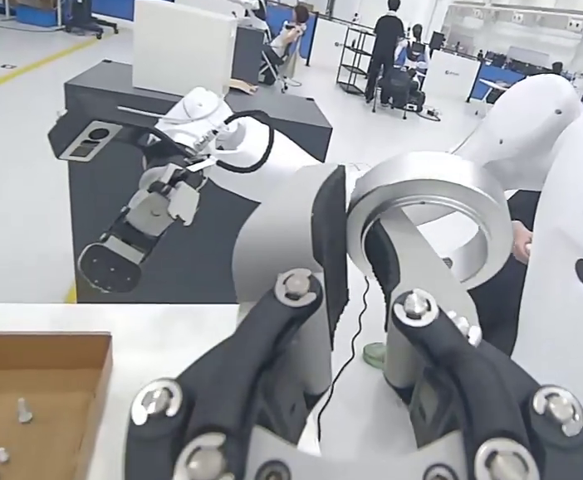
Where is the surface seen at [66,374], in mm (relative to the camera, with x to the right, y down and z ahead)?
(-319, 190, 622)

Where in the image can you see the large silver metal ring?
(432, 228)

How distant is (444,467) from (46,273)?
7.050 feet

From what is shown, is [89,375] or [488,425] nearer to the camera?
[488,425]

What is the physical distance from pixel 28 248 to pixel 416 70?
5.637 m

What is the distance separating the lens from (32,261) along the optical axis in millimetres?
1951

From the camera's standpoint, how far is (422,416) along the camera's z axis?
8.7 cm

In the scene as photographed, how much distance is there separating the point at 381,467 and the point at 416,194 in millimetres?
76

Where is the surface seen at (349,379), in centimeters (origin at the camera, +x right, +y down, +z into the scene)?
(22.8, 54.8, 159.1)

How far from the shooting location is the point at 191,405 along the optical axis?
0.262 ft

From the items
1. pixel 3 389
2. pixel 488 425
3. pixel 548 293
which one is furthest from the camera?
pixel 3 389

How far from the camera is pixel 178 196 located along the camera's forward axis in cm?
38.2

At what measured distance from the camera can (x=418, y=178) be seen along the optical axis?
11.3 cm

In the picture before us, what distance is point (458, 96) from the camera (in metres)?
6.460

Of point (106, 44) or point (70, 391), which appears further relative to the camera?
point (106, 44)

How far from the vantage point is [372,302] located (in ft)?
6.572

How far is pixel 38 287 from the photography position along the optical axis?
182.7 centimetres

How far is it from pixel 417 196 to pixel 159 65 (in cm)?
122.7
